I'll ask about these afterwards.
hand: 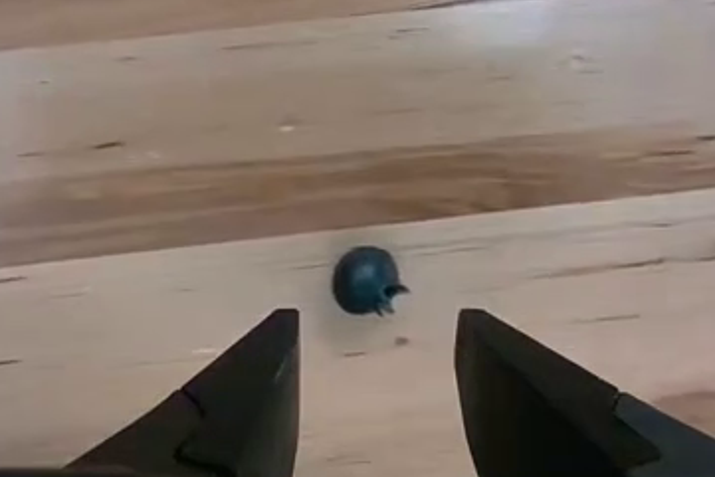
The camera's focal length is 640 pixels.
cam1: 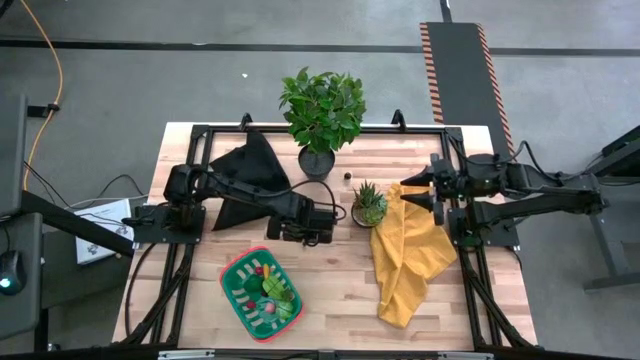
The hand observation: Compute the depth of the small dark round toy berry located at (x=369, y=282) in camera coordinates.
0.135 metres
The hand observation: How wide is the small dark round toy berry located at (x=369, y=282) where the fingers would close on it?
0.015 metres
